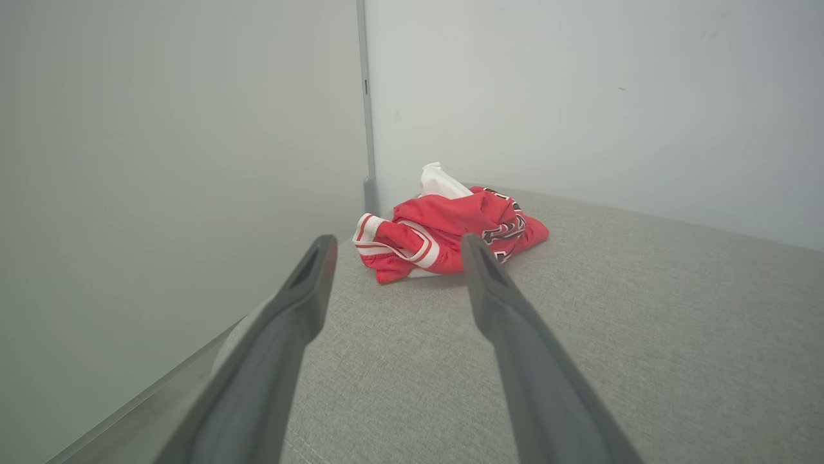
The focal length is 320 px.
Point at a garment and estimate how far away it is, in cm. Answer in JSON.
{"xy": [407, 245], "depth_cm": 30.8}
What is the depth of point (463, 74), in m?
0.73
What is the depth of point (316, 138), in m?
0.78
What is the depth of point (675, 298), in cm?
28.8
